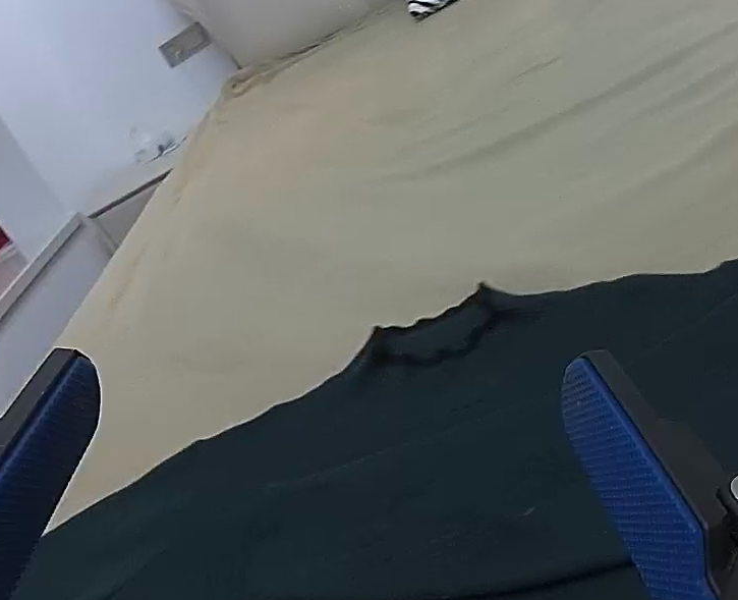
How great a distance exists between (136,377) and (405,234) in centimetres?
32.5

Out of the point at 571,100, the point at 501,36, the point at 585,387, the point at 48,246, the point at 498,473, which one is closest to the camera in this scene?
the point at 585,387

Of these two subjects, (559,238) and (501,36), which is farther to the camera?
(501,36)

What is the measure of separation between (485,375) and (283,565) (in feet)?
0.566

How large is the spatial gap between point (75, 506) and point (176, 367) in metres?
0.183

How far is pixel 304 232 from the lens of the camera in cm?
73.2

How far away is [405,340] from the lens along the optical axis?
470 millimetres

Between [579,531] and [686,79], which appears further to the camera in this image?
[686,79]

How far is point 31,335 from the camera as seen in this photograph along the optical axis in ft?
5.132

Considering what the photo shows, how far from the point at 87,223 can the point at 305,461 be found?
5.768 feet

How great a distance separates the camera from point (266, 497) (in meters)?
0.404

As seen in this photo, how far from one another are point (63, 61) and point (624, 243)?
214.1 cm

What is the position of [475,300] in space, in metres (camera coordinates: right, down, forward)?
(0.079, 0.001, 0.462)

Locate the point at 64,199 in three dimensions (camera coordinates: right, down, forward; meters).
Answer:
(-1.009, -0.307, 1.906)

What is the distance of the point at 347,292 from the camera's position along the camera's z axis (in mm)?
581

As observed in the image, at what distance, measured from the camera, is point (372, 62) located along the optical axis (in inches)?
48.21

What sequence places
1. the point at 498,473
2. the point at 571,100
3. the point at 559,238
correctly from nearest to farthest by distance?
the point at 498,473
the point at 559,238
the point at 571,100

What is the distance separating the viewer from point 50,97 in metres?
1.925

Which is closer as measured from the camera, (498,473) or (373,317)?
(498,473)

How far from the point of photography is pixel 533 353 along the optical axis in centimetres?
39.4

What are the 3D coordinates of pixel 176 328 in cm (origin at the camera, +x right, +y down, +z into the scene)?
(-21.7, 3.7, 69.8)

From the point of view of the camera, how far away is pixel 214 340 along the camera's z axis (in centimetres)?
63.4

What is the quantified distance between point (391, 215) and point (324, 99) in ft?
1.944
